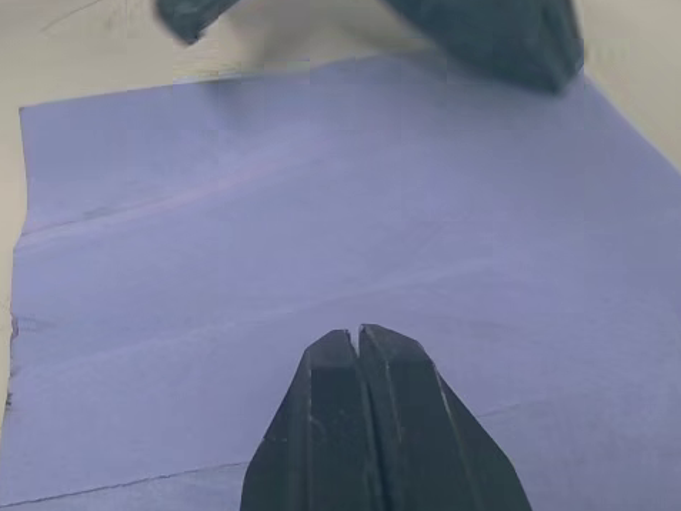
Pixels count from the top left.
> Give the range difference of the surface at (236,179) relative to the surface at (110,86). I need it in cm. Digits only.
-2.2
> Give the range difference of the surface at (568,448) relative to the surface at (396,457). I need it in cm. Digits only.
3.7
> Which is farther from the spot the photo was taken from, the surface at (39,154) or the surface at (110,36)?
surface at (110,36)
